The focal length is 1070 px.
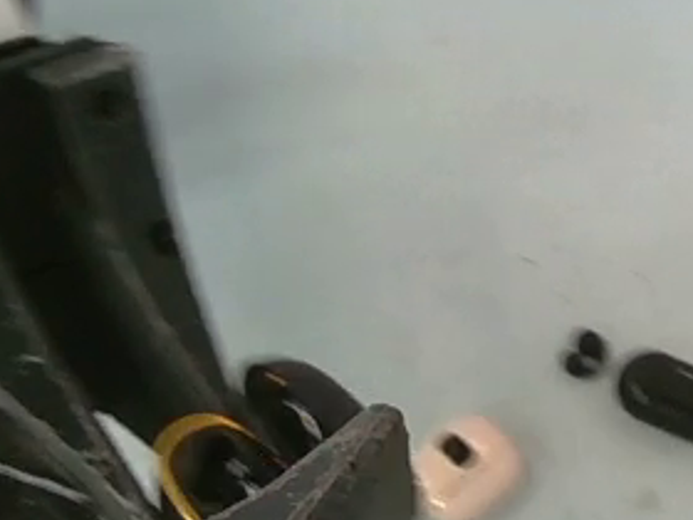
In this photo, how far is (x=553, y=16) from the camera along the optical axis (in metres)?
0.704

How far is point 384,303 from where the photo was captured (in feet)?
1.879

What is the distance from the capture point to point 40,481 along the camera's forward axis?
0.828ft

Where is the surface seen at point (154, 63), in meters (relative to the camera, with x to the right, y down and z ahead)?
(-0.108, -0.116, 0.669)

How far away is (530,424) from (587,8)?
12.51 inches

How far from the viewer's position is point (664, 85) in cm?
67.1

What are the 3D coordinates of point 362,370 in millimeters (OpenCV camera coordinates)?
(10, 56, 550)

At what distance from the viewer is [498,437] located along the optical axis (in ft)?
1.654

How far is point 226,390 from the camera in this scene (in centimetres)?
25.2

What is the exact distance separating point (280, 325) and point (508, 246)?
133 mm

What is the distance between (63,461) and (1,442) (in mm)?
24

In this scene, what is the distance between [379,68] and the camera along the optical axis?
26.49 inches

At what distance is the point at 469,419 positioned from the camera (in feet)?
1.678

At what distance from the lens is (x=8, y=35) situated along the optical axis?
256 mm

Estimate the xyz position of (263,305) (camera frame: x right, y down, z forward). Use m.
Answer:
(-0.039, 0.024, 0.572)
